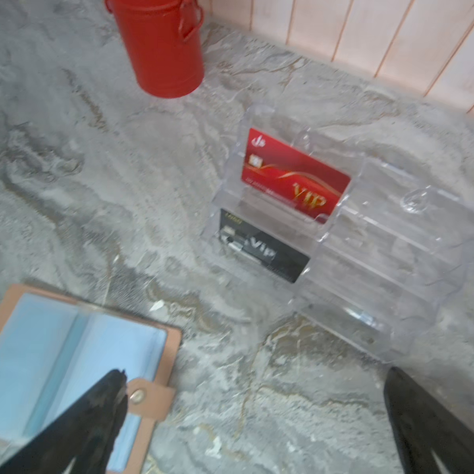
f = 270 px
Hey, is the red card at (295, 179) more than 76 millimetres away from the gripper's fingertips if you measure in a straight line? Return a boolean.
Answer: true
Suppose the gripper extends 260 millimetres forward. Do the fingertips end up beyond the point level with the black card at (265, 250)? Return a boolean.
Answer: true
